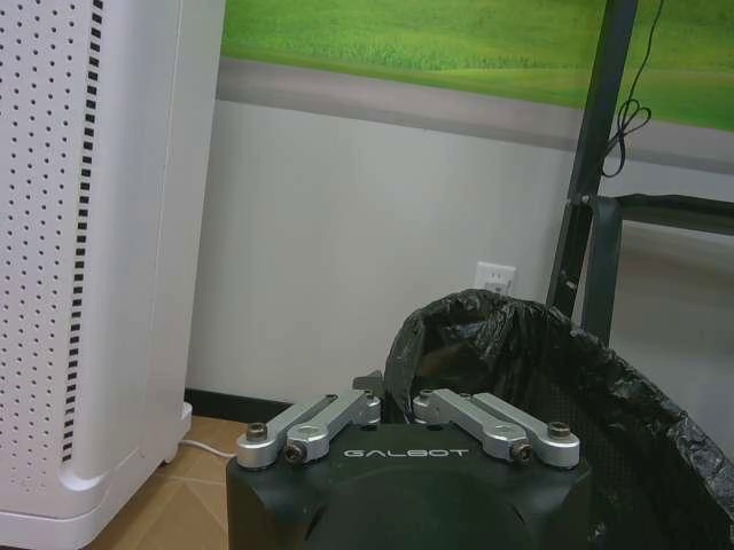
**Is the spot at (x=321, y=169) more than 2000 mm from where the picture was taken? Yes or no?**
no

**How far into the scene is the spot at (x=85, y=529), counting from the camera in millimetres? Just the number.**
523

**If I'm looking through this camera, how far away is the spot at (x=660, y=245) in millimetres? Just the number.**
952

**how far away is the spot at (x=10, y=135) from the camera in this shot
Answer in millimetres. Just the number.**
456

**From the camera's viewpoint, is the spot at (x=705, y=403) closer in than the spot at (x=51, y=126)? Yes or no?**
no

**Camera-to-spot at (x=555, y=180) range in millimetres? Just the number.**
938

